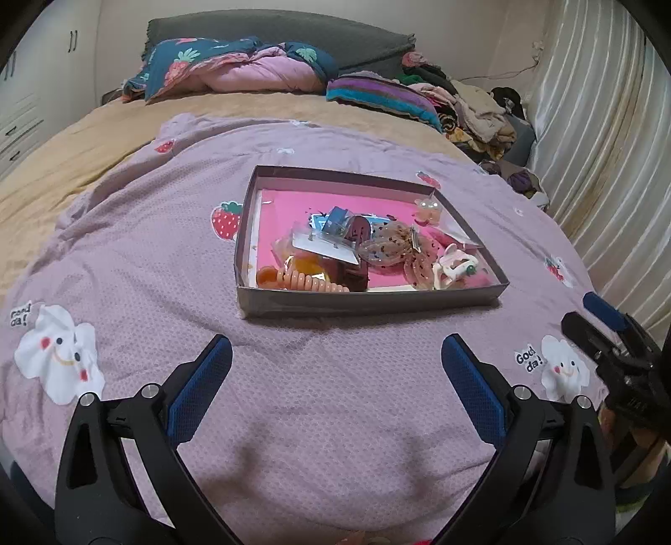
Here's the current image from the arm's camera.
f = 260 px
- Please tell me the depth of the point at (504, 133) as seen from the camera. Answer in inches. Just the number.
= 55.4
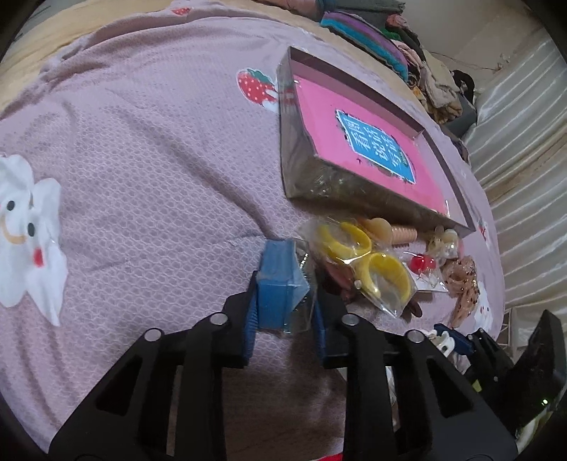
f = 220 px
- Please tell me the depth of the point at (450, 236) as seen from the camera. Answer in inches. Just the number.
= 7.2
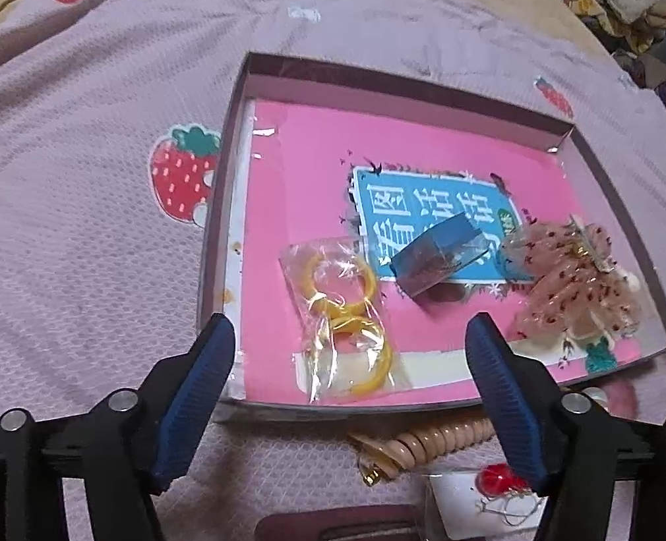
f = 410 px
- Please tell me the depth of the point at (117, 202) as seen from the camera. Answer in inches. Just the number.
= 8.0
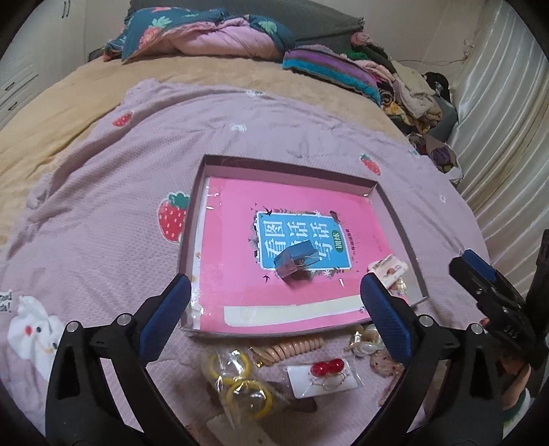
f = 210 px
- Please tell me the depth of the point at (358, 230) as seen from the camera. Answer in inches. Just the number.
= 12.1
